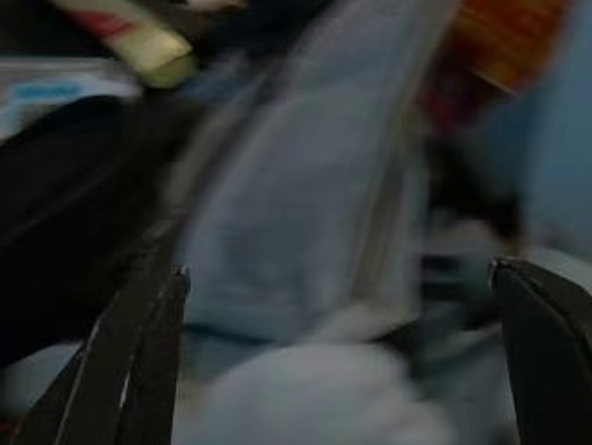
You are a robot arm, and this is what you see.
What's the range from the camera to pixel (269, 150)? 206 millimetres
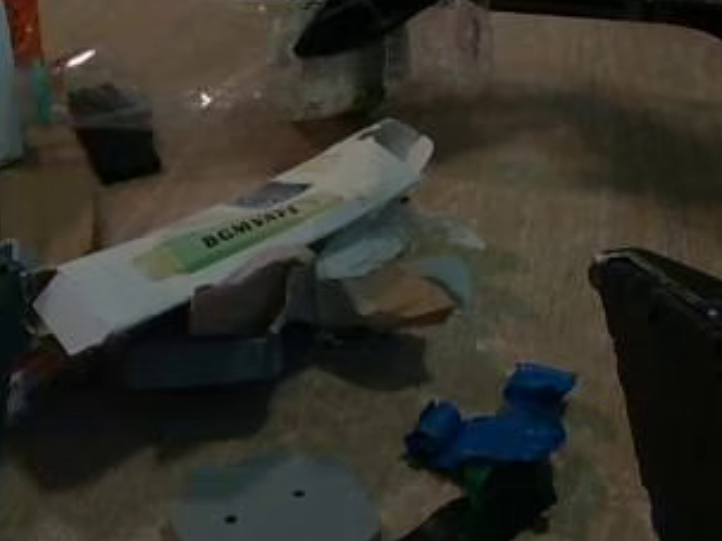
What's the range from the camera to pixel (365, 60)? 413 millimetres
